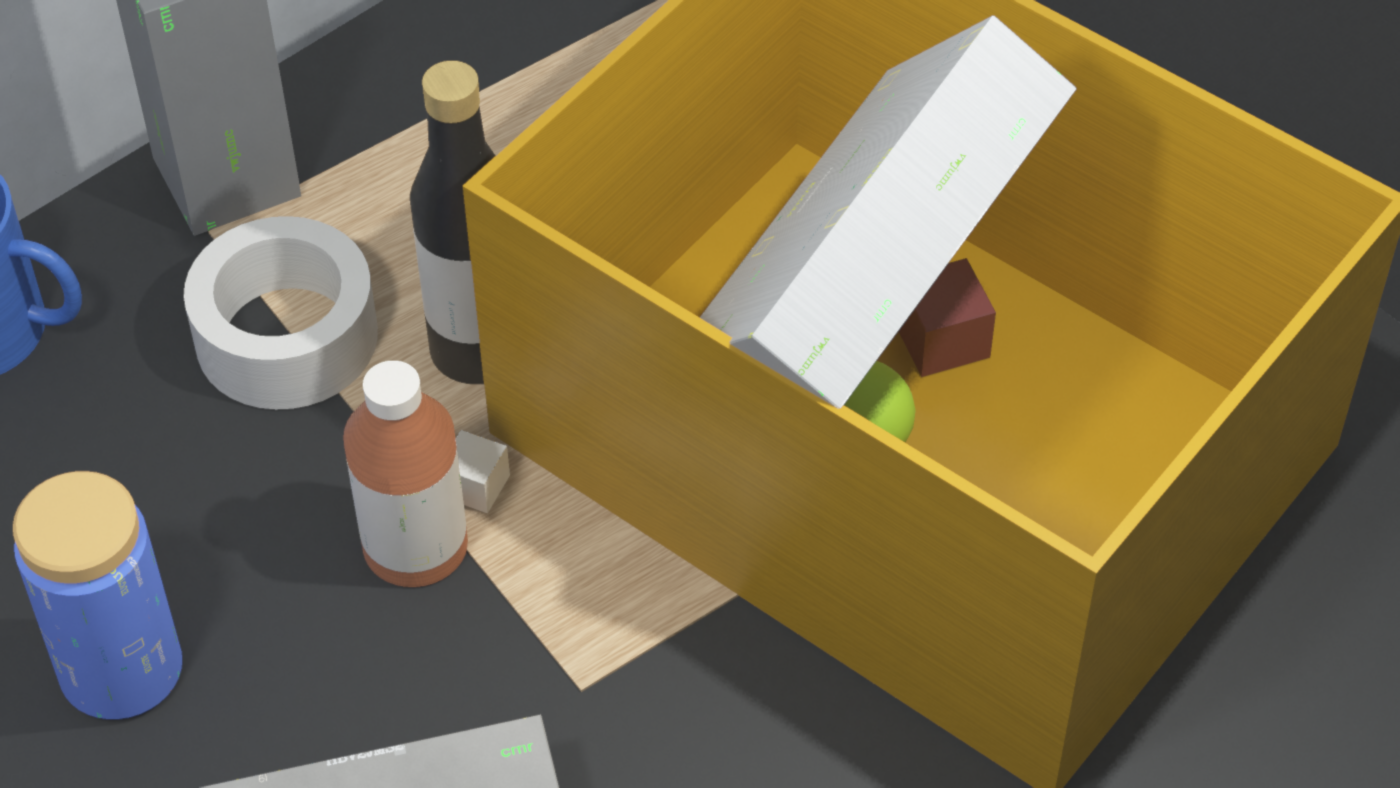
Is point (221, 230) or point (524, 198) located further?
point (221, 230)

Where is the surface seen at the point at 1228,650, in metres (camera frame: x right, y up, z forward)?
(0.296, -0.143, 1.589)

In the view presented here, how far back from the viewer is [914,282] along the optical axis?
143.1 centimetres

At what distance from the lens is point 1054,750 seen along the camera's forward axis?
58.80 inches

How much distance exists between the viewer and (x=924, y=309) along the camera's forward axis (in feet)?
5.494

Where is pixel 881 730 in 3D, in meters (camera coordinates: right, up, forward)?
(0.100, -0.185, 1.559)

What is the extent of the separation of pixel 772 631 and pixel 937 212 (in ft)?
0.946

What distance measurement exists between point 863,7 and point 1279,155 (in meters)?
0.280

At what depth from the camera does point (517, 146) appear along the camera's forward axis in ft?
4.996

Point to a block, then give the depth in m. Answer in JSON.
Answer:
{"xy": [950, 322], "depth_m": 1.669}

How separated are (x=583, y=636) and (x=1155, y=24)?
5.606 ft

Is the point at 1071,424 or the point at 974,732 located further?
the point at 1071,424

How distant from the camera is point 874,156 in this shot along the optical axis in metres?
1.459

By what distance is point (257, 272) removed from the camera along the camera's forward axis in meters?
1.729

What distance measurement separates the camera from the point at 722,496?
1546 millimetres

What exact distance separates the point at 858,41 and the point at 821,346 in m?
0.347

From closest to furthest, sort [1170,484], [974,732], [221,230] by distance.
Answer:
[1170,484] < [974,732] < [221,230]

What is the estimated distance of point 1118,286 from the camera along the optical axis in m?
1.697
